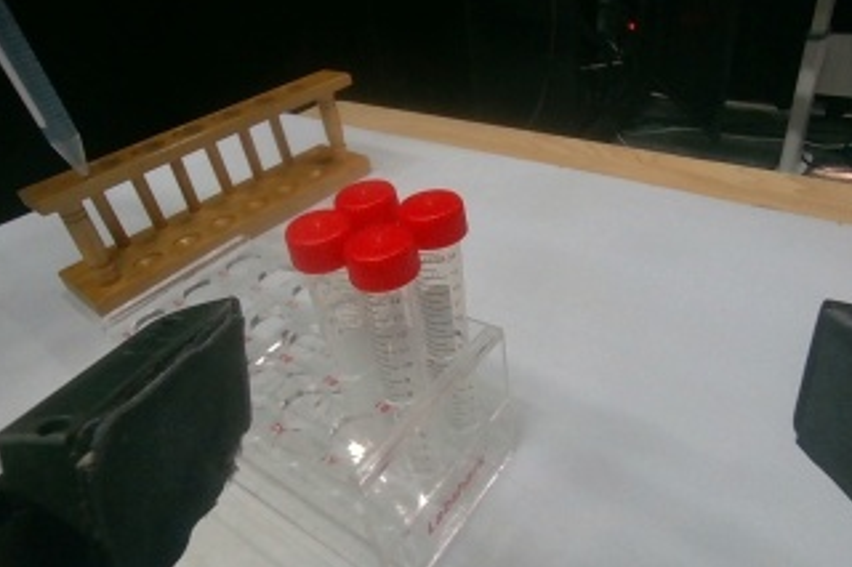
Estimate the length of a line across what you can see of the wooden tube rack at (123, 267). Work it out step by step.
Actual size: about 21.6 cm
Edges: (77, 246), (342, 140)
Apparent size = sqrt((342 - 77)^2 + (246 - 140)^2) = 285 px
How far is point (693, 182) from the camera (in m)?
0.47
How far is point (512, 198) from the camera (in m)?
0.44
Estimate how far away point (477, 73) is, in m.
1.65
